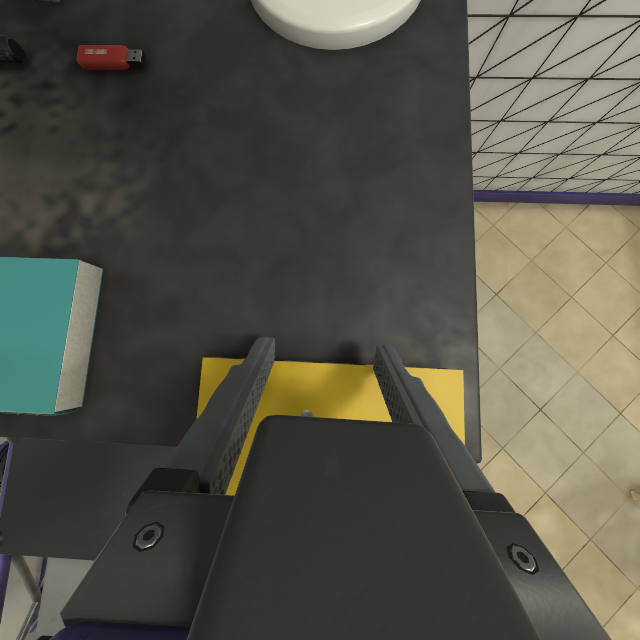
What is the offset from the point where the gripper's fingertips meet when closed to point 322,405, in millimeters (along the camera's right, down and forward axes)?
(-1, 36, 12)

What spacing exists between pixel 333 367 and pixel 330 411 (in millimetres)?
29

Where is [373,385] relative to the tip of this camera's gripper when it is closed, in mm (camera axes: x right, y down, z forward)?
(33, 23, 13)

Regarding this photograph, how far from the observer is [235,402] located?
0.330 ft

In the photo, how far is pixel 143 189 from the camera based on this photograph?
0.227m

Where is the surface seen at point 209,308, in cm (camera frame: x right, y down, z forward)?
(-8.8, -0.9, 21.2)

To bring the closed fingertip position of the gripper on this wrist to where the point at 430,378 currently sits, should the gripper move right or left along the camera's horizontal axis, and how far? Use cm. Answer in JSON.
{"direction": "right", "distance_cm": 7.1}

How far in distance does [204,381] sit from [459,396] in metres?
0.172

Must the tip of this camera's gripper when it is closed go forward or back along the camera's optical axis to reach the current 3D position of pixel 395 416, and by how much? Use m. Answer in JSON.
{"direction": "back", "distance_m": 0.051}

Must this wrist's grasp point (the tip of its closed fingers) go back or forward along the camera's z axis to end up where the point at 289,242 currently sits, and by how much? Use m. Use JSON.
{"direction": "forward", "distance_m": 0.050}

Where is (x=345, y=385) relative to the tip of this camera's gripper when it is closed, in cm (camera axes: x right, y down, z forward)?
(1.4, 2.3, 1.3)

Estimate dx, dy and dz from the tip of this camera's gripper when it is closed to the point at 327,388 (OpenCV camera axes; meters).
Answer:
(0.002, 0.025, 0.013)

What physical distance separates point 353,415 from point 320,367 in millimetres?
38

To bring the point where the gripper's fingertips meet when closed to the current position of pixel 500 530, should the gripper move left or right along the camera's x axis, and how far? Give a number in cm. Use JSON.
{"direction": "right", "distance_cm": 3.3}

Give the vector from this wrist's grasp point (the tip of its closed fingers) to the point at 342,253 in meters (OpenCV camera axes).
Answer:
(0.015, -0.075, 0.048)

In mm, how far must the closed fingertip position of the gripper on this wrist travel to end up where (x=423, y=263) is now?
113

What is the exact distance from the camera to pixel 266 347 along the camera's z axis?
15.0 cm

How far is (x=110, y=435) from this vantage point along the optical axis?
0.662 feet

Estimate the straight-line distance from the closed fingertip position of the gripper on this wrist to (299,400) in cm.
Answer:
3.9

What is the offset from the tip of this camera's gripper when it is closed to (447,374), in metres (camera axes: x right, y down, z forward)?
(0.083, 0.016, 0.012)
